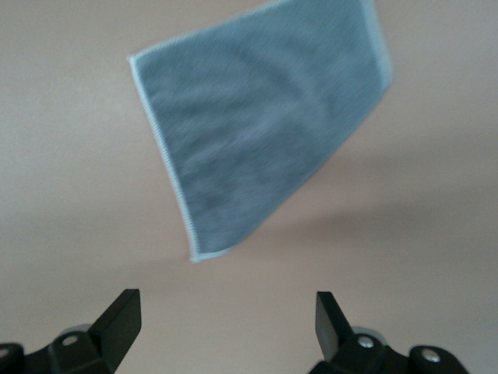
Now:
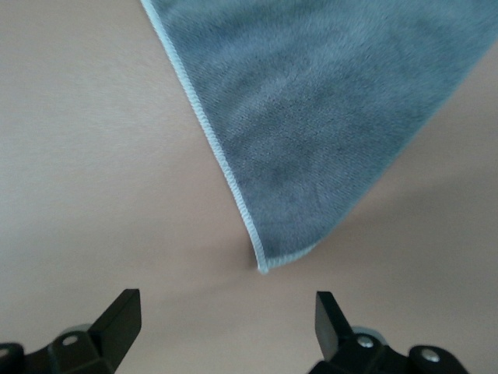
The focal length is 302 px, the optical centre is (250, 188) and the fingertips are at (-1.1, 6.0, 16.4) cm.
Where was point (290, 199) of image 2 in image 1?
[217, 218]
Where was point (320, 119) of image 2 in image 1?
[239, 172]
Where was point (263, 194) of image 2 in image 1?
[201, 212]
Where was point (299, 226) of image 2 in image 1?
[221, 235]
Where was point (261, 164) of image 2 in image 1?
[201, 194]
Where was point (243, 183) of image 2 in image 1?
[190, 204]
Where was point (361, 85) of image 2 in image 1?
[263, 156]
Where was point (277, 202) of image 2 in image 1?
[209, 219]
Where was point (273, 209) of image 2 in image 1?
[206, 223]
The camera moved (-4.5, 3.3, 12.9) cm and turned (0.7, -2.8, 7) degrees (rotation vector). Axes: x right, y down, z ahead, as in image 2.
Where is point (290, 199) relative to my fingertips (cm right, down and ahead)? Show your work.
Same point in image 1: (217, 218)
Lens distortion: small
Without the rotation = (217, 218) rotated by (-0.7, 2.8, -7) degrees = (236, 224)
Shift in x = 236 - 290 = -54 px
Pixels from centre = 236 - 250 = -14 px
Depth = (focal length * move right - pixels from centre * move ahead) / shift = (302 * (-4.5) - (-14) * 12.9) / (-54) = (-1359 - (-180.6)) / (-54) = -1178.4 / (-54) = 21.8 cm
Right of the camera = (x - centre x) * depth / focal length = (290 - 250) * 21.8 / 302 = 2.9 cm
Down from the camera = (y - centre y) * depth / focal length = (199 - 188) * 21.8 / 302 = 0.8 cm
From the fingertips = (right, down, depth) - fingertips = (2.9, 0.8, 21.8) - (-1.1, 6.0, 16.4) = (4.0, -5.2, 5.4) cm
Between the fingers? no
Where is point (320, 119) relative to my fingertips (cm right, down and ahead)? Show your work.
Same point in image 1: (239, 172)
Lens distortion: small
Without the rotation = (239, 172) rotated by (-0.7, 2.8, -7) degrees = (252, 176)
Shift in x = 252 - 320 = -68 px
Pixels from centre = 252 - 250 = 2 px
Depth = (focal length * move right - pixels from centre * move ahead) / shift = (302 * (-4.5) - 2 * 12.9) / (-68) = (-1359 - 25.8) / (-68) = -1384.8 / (-68) = 20.4 cm
Right of the camera = (x - centre x) * depth / focal length = (320 - 250) * 20.4 / 302 = 4.7 cm
Down from the camera = (y - centre y) * depth / focal length = (119 - 188) * 20.4 / 302 = -4.7 cm
From the fingertips = (right, down, depth) - fingertips = (4.7, -4.7, 20.4) - (-1.1, 6.0, 16.4) = (5.8, -10.7, 4.0) cm
Between the fingers? no
